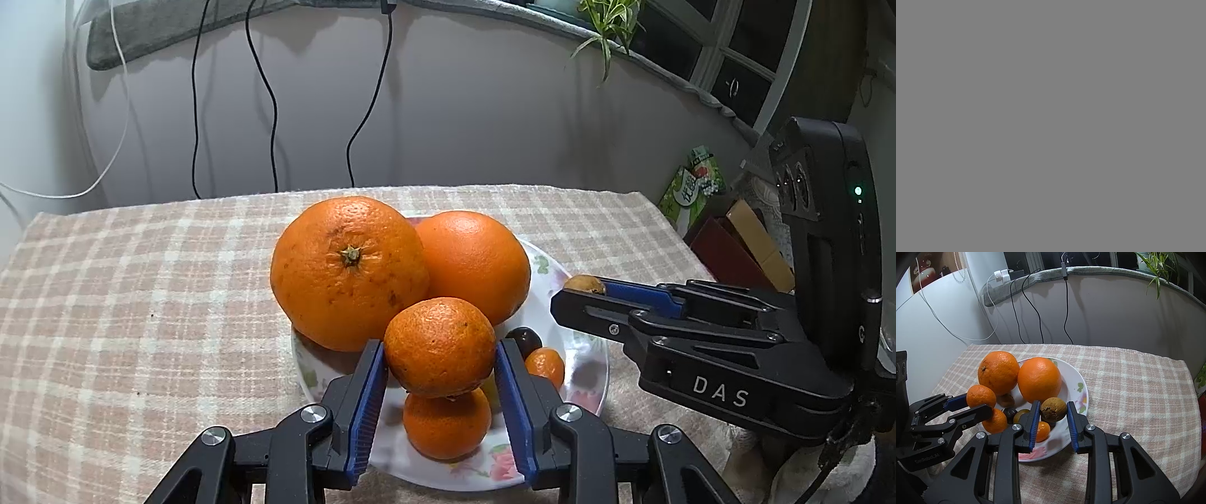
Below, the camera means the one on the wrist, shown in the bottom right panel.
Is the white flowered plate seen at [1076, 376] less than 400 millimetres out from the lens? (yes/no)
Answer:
yes
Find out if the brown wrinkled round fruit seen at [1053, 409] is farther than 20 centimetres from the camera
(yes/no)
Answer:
no
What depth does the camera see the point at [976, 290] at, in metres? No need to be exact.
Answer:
about 0.40 metres
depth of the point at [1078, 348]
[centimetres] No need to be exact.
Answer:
about 27 centimetres
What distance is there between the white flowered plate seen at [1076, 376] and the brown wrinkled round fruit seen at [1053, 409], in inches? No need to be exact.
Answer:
about 3 inches
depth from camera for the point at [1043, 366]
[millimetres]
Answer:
about 154 millimetres
